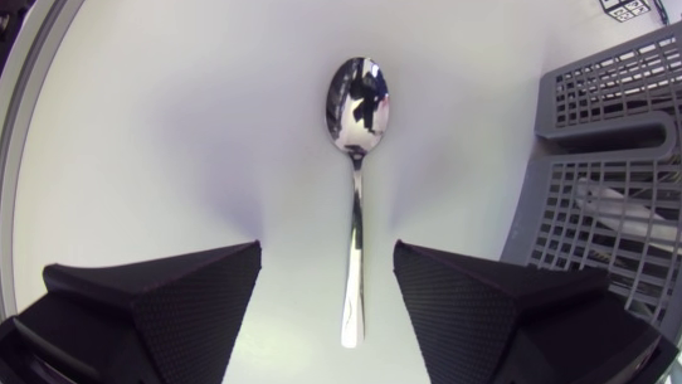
### Give the 3D distance separating point [199, 155] and point [564, 217]. Report lengths in mm. No need to be exact. Spell it out.
One hundred eighty millimetres.

### quick q: point [352, 339] under 60 millimetres from the cam? Return a boolean.
False

### How far away from the viewer does point [378, 256] sit, in mm? No need to be exact. Spell it out.
One hundred thirty-four millimetres.

